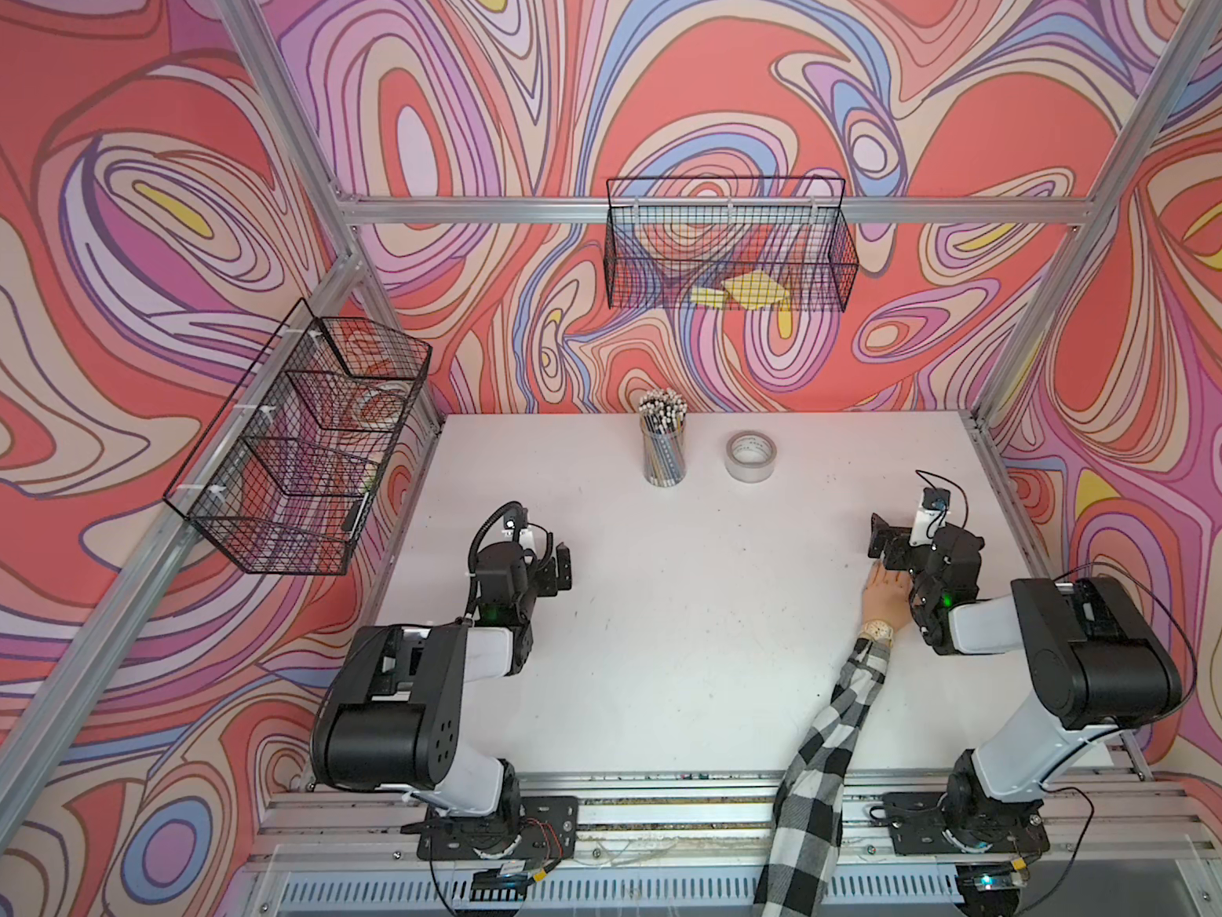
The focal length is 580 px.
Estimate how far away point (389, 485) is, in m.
1.099
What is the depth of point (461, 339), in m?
1.121
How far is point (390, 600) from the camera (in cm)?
97.9
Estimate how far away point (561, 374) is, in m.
1.186
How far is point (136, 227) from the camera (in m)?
0.591
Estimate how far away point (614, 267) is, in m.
0.941
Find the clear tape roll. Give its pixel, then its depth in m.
(749, 455), 1.151 m
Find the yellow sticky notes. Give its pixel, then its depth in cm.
(750, 290), 93.2 cm
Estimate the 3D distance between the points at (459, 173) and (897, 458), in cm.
93.1
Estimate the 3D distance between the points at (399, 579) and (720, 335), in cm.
73.7
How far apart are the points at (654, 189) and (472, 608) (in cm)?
69.1
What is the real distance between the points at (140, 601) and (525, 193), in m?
0.727
